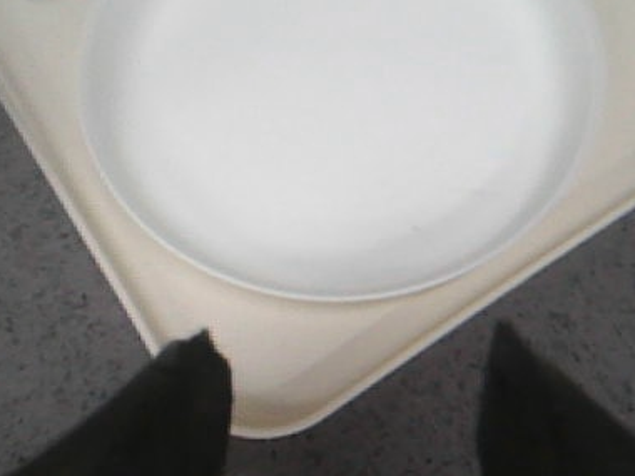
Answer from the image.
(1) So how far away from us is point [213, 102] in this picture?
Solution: approximately 30.8 centimetres
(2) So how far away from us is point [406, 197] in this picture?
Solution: approximately 29.0 centimetres
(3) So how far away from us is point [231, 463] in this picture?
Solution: approximately 26.1 centimetres
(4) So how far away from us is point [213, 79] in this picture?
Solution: approximately 31.2 centimetres
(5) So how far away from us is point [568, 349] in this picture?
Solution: approximately 27.0 centimetres
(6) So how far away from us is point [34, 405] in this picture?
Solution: approximately 27.1 centimetres
